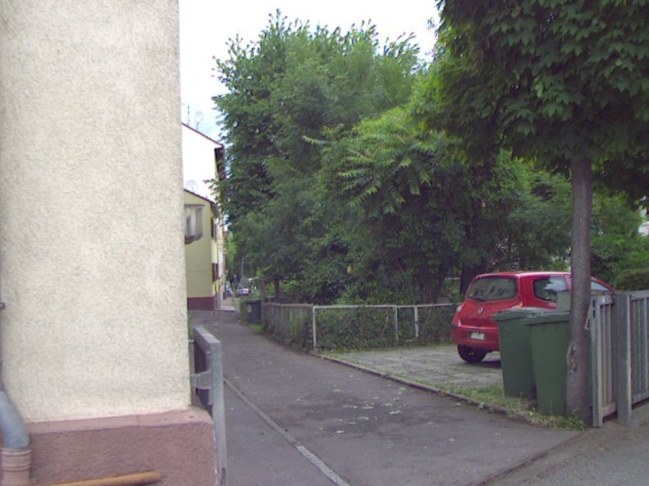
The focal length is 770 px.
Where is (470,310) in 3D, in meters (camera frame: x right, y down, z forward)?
(2.33, 1.05, 12.62)

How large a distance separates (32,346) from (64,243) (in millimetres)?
451

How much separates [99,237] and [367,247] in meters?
15.6

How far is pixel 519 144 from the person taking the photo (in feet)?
27.3

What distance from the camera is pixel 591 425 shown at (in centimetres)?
737

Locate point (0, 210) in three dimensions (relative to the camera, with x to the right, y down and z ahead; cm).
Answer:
(-139, -14, 323)

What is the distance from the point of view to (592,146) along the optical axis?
722 centimetres

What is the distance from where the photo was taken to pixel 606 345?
7515mm

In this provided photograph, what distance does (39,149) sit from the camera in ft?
10.8

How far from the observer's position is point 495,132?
27.5ft

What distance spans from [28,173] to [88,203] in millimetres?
281

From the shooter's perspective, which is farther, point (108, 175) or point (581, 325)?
point (581, 325)

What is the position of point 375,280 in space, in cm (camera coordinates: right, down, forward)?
(122, 91, 1904)

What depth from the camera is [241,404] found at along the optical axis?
952 cm

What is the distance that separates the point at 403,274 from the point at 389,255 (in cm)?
60

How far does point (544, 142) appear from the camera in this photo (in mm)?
7246

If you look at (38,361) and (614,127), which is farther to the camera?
(614,127)

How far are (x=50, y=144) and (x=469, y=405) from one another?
6601mm

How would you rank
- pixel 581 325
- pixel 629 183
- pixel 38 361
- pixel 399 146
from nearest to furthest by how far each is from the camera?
pixel 38 361 < pixel 581 325 < pixel 629 183 < pixel 399 146

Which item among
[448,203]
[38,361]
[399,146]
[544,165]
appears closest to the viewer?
[38,361]

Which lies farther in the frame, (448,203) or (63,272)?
(448,203)

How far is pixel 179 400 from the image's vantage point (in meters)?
9.76

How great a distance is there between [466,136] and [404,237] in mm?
10549
